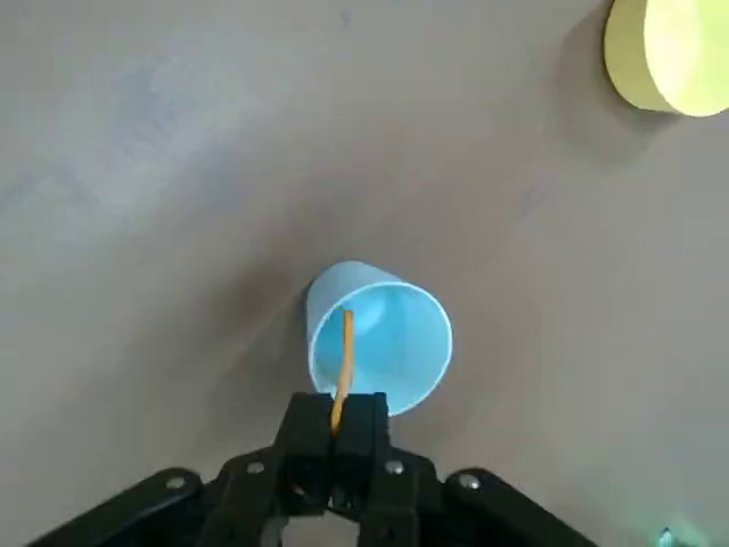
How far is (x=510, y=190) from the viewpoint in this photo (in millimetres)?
322

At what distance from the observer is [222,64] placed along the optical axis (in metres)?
0.245

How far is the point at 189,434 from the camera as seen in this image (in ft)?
0.933

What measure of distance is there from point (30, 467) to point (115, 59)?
23.8 centimetres

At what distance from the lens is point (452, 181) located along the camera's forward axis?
1.001 ft

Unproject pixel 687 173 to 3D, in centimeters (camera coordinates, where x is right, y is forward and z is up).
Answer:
(27.3, 37.4, 8.9)

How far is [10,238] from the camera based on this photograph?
231 mm

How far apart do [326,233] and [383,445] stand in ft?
0.617

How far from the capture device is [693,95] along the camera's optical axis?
33.6 cm

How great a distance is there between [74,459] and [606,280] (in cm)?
40.8

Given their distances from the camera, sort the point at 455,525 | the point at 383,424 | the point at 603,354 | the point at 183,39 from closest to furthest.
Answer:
the point at 455,525, the point at 383,424, the point at 183,39, the point at 603,354

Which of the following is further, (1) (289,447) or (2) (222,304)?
(2) (222,304)

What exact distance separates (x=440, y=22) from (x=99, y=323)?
27.8 centimetres

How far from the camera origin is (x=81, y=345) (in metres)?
0.253

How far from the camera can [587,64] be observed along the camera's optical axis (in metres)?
0.319

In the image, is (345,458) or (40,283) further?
(40,283)

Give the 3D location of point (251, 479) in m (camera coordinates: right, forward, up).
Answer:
(-0.026, 0.096, -0.044)

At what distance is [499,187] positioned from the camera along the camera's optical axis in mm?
318

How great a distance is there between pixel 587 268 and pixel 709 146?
15.4 centimetres

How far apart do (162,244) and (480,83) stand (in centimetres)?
22.9

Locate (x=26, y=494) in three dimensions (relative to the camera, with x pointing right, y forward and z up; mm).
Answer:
(-203, 261, -129)

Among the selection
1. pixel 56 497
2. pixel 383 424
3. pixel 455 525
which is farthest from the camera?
pixel 56 497

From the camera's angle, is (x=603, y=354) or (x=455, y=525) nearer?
(x=455, y=525)
